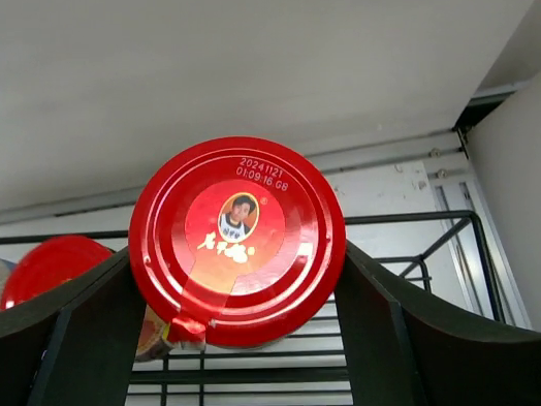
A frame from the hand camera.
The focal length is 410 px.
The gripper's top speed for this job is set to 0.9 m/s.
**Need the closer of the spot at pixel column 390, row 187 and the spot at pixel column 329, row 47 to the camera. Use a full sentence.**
Of the spot at pixel column 390, row 187 and the spot at pixel column 329, row 47, the one in front from the camera's view is the spot at pixel column 329, row 47.

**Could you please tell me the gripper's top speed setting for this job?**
0.9 m/s

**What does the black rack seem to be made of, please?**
It seems to be made of coated metal wire.

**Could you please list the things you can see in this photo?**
There are two red-lidded items, a black wire rack, a pair of dark gripper fingers and some pale wall or panel surfaces.

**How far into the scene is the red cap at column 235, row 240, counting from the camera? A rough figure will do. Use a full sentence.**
Along the camera's viewing axis, the red cap at column 235, row 240 is 12 cm out.

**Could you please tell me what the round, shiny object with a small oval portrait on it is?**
A jar lid

